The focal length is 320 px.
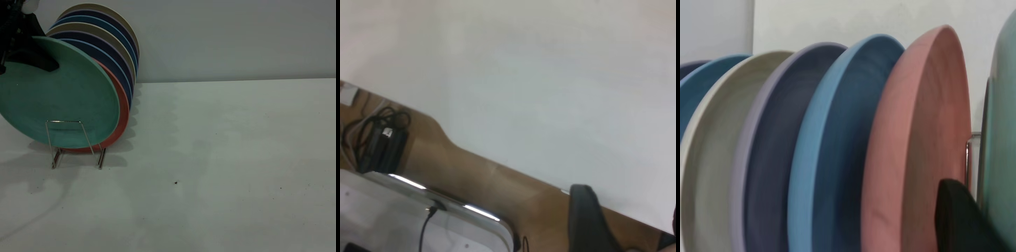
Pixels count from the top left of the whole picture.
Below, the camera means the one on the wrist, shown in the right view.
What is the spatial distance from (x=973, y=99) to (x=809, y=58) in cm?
17.9

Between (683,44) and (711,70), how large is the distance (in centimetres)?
15.2

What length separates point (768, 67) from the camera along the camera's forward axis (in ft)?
0.716

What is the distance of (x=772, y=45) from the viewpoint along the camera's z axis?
0.396 meters

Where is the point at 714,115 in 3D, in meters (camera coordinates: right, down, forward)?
(-0.076, -0.008, 0.180)

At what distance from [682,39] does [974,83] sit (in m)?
0.295

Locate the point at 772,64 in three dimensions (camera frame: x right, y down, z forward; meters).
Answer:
(-0.054, -0.045, 0.222)

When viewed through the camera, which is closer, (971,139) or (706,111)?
(706,111)

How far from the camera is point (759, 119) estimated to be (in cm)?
15.5

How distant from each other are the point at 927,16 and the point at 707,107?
0.793ft

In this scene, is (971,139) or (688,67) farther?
(971,139)

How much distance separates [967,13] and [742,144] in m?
0.260

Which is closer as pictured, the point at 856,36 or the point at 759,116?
the point at 759,116

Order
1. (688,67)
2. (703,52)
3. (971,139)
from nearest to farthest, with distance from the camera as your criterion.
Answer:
(688,67)
(971,139)
(703,52)

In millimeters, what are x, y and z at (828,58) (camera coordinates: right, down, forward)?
(-15, -47, 210)

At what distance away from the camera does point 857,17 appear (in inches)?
14.08

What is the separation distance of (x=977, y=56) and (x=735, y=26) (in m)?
0.276

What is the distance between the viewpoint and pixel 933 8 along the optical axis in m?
0.328

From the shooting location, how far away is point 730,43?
381mm

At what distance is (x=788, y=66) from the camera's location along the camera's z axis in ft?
0.581

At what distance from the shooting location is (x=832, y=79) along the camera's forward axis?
15.6 centimetres

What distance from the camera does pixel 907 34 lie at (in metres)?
0.335

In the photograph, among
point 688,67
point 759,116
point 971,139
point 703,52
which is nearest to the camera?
point 759,116
